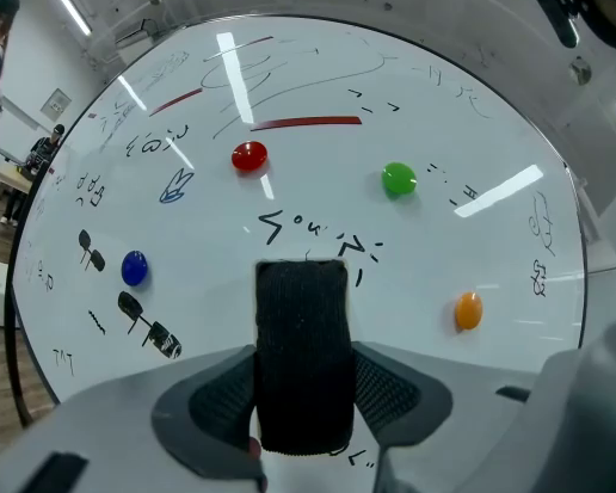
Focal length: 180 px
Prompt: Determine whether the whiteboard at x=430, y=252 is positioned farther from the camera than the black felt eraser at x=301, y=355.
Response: Yes

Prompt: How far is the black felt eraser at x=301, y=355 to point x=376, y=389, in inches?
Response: I get 1.5 inches.

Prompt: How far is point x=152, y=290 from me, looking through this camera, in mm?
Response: Estimated at 116 millimeters.

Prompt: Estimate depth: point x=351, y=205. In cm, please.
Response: That's 13.6 centimeters.

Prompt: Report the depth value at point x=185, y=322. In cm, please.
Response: Point x=185, y=322 sits about 11.2 centimeters away.

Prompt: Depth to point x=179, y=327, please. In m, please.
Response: 0.111 meters or so.

